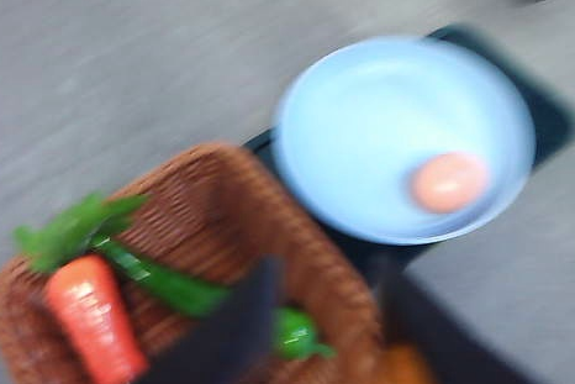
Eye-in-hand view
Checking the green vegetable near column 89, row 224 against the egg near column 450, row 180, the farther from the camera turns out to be the egg.
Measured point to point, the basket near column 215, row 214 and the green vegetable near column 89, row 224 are 4 inches apart.
